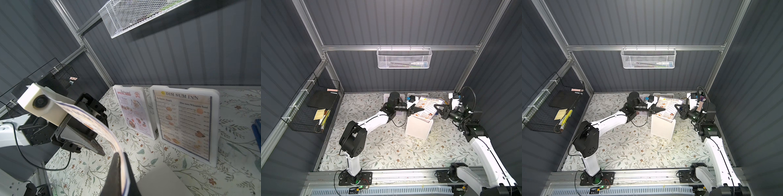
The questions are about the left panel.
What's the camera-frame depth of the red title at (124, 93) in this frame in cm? Around 43.7 cm.
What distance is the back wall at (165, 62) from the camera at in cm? Around 58.4 cm.
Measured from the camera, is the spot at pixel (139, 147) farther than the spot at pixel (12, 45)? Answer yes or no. No.
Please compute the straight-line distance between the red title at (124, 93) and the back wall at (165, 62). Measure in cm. Around 29.8 cm.
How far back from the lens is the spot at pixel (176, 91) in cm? Around 29.5 cm.
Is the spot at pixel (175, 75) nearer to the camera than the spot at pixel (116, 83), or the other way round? The spot at pixel (175, 75).
